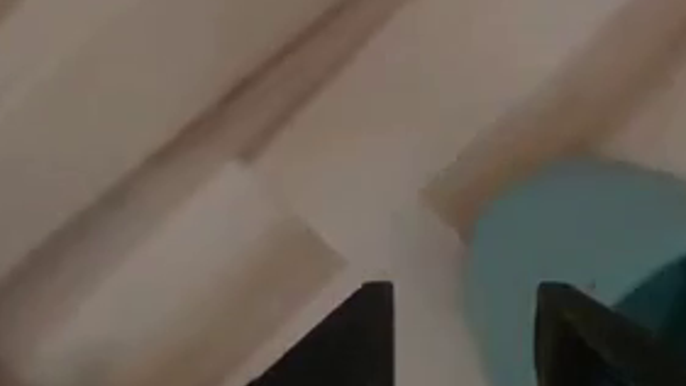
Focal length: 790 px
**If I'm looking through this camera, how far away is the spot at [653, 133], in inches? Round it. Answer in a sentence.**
From where the picture was taken, the spot at [653, 133] is about 9in away.

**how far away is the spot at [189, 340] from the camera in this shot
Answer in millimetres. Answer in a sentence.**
Seen from the camera, the spot at [189, 340] lies at a depth of 239mm.

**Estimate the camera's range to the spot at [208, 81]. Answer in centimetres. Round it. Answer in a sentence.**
The spot at [208, 81] appears at a camera distance of 22cm.

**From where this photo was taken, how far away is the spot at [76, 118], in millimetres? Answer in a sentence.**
The distance between the lens and the spot at [76, 118] is 220mm.

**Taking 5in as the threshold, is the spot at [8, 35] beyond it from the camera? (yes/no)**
yes

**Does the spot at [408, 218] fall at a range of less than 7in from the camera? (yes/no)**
no

